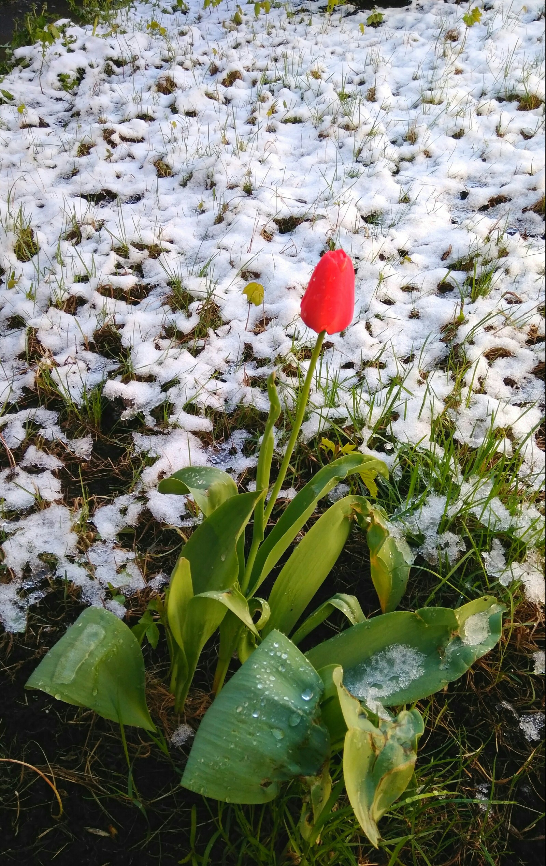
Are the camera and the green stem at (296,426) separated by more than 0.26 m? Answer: yes
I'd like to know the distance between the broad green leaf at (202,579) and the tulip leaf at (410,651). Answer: approximately 0.158 m
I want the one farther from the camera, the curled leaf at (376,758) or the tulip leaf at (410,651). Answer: the tulip leaf
